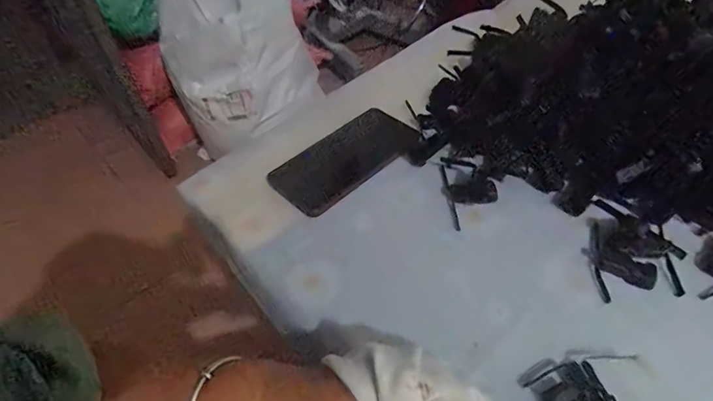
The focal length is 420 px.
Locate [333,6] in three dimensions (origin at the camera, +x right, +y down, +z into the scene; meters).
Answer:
(-0.073, -0.630, 1.362)

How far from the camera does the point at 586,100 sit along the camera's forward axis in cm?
42.7

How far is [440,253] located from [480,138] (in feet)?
0.479

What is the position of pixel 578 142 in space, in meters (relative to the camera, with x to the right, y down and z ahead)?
(0.223, -0.059, 0.422)

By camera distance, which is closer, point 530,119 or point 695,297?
point 695,297

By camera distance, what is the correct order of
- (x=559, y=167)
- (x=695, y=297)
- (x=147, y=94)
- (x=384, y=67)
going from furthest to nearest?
(x=147, y=94), (x=384, y=67), (x=559, y=167), (x=695, y=297)

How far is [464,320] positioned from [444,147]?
193 millimetres

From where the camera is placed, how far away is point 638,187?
1.305 ft

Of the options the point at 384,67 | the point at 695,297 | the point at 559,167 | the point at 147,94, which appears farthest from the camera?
the point at 147,94

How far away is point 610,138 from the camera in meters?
0.411

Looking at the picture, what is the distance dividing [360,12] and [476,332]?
135.9 centimetres

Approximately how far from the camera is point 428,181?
438mm

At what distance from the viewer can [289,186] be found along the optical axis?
16.77 inches

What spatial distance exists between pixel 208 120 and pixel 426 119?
27.09 inches

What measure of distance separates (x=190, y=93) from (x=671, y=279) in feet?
3.159

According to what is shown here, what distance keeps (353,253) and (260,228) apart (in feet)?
0.295

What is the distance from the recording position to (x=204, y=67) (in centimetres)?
96.7

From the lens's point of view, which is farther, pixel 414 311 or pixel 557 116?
pixel 557 116

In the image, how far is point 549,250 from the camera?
15.11 inches

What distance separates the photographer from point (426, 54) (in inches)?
22.58

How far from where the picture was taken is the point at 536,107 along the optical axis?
1.470ft

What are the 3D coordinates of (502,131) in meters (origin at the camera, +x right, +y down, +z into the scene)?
(0.157, -0.074, 0.453)
